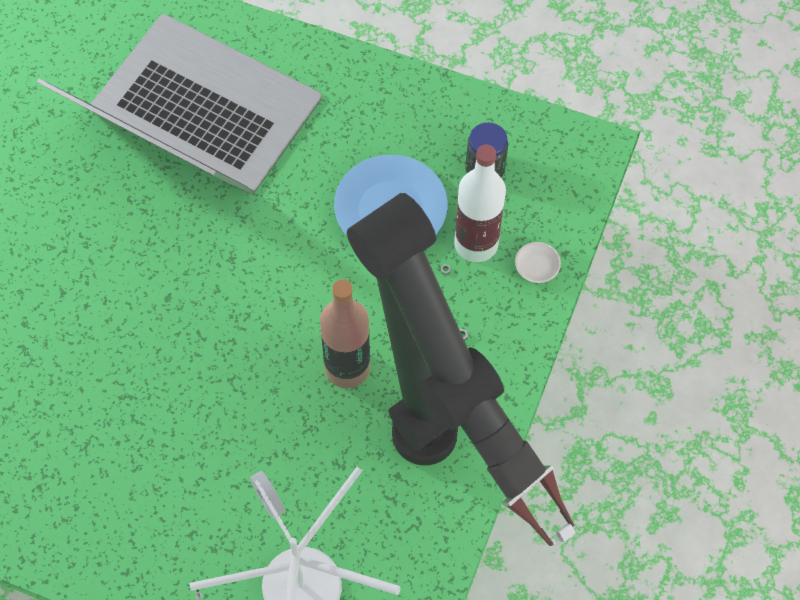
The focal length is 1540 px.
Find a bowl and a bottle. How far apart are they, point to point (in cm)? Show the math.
Bowl: at (537, 262), depth ≈ 263.5 cm
Bottle: at (480, 209), depth ≈ 247.1 cm
Gap in the image plane ≈ 13.4 cm
Depth gap = 263.5 - 247.1 = 16.4 cm
Distance = √(gap in the image plane² + depth gap²) = √(13.4² + 16.4²) = 21.2 cm
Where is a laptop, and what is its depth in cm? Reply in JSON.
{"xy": [204, 103], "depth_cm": 275.7}
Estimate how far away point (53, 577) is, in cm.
240.0
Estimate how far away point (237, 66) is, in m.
2.793
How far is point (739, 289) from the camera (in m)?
3.400
